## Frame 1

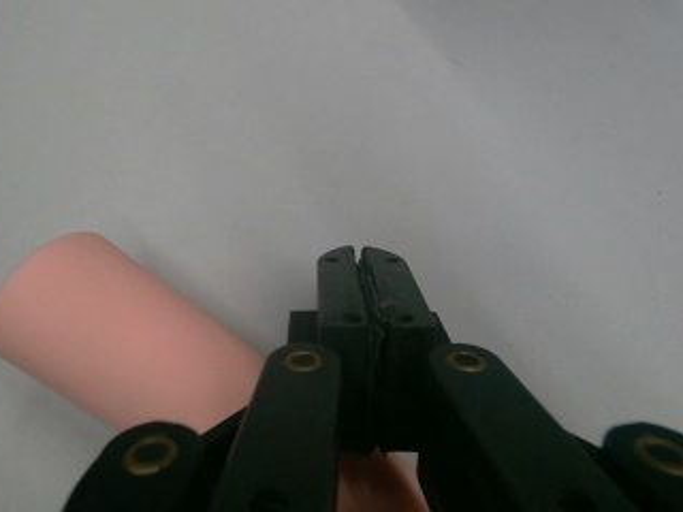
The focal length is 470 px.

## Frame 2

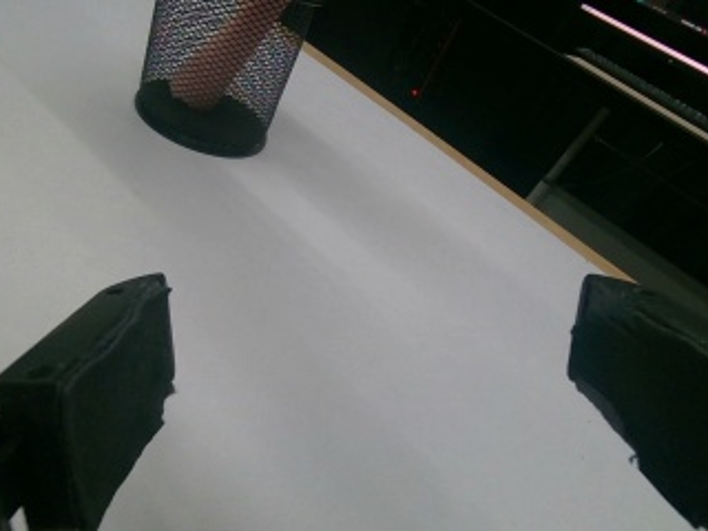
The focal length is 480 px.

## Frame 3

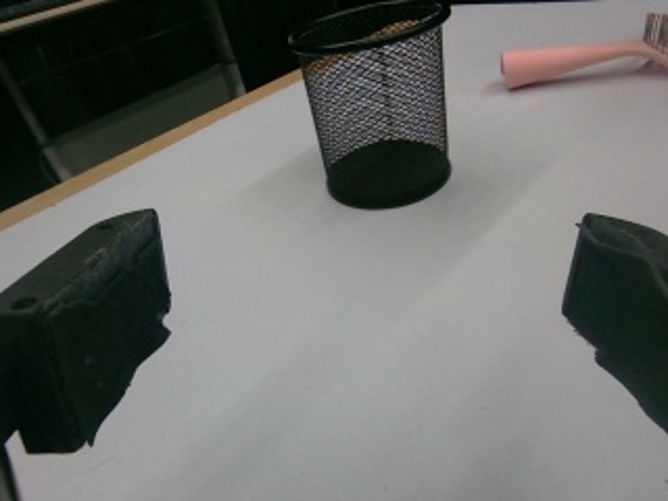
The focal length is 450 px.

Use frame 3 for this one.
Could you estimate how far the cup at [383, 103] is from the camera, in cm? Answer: 25.3cm
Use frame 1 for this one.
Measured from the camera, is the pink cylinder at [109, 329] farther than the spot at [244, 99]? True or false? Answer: False
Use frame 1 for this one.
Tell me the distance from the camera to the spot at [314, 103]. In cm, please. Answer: 13.9cm
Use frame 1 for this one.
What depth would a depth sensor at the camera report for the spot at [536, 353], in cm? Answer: 11.9cm
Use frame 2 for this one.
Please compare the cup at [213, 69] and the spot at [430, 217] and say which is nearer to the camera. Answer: The cup at [213, 69]
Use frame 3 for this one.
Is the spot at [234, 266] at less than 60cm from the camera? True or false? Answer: True
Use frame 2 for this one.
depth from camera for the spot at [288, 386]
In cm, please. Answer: 18.1cm
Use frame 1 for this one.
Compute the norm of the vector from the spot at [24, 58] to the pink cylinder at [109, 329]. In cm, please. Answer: 9.7cm
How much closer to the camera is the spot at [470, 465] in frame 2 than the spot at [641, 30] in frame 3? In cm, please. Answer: 26.0cm
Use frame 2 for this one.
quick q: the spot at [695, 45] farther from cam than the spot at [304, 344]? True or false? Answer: True
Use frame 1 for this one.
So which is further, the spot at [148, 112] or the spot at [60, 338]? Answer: The spot at [148, 112]
